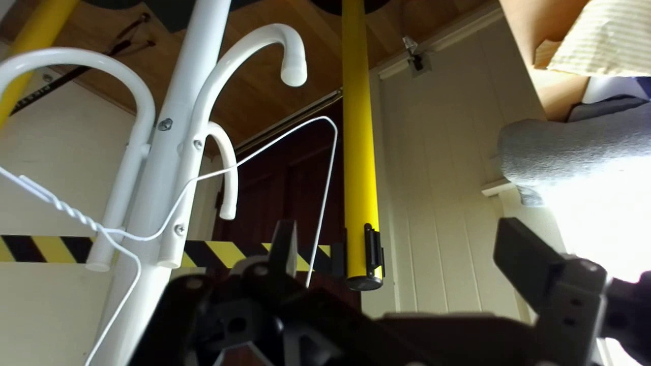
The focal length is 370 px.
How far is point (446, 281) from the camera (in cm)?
101.4
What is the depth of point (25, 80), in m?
0.86
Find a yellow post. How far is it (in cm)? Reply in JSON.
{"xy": [360, 187], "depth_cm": 73.1}
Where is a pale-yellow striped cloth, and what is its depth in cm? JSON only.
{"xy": [604, 49], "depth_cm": 51.8}
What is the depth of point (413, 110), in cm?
137.8
